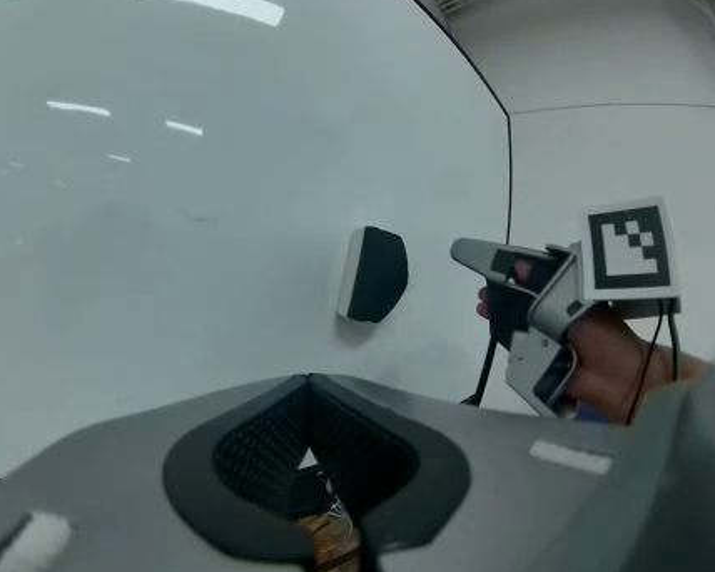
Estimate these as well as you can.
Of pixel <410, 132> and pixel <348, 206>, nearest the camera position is pixel <348, 206>.
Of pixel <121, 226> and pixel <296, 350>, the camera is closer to pixel <121, 226>.
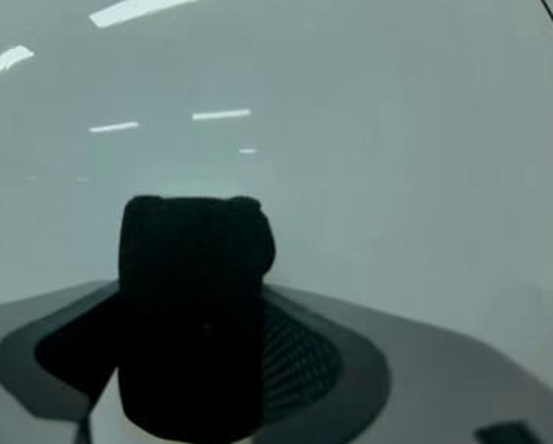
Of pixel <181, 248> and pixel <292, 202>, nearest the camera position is pixel <181, 248>.
